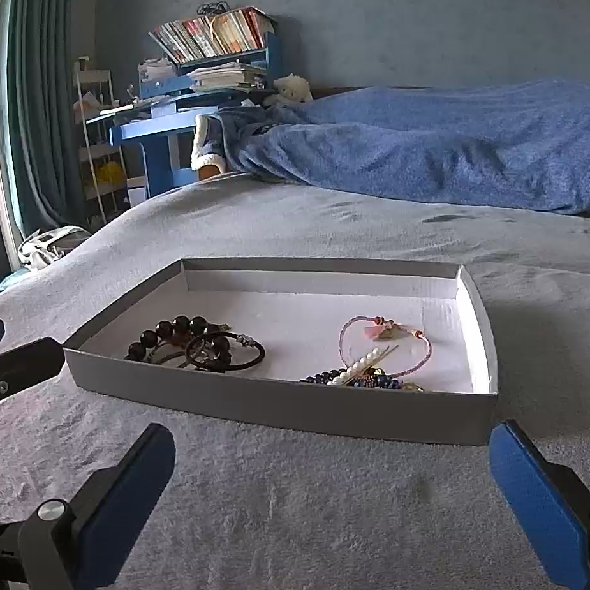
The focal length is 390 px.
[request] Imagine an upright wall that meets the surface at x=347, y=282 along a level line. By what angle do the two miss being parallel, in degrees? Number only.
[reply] 8
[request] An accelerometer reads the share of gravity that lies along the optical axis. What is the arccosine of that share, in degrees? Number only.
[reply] 66
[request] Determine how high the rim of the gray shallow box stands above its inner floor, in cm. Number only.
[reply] 3.3
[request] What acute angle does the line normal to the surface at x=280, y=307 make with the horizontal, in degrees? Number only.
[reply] 87
